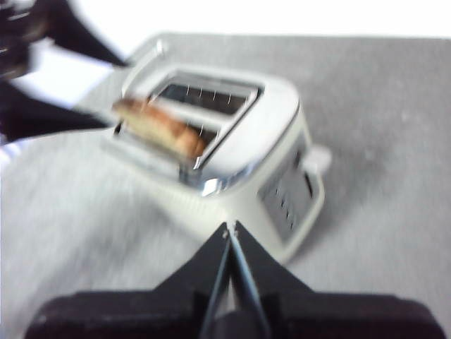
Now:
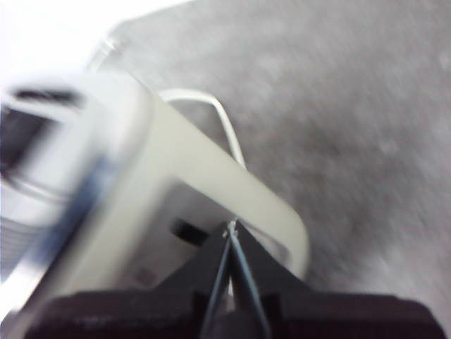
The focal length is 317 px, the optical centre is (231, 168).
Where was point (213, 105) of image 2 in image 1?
hidden
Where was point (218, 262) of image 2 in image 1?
on the gripper
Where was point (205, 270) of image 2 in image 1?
on the gripper
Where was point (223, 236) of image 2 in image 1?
on the gripper
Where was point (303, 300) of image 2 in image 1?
on the gripper
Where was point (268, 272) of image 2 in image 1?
on the gripper
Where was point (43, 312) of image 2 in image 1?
on the gripper
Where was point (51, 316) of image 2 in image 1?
on the gripper
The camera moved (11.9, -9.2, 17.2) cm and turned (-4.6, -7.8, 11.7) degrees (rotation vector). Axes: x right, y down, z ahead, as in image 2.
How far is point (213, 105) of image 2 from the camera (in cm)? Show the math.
In image 1: hidden, so can't triangulate
Estimated depth ≈ 40.7 cm
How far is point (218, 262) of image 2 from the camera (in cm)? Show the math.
In image 1: it moves with the camera, so can't triangulate
Estimated depth ≈ 9.4 cm
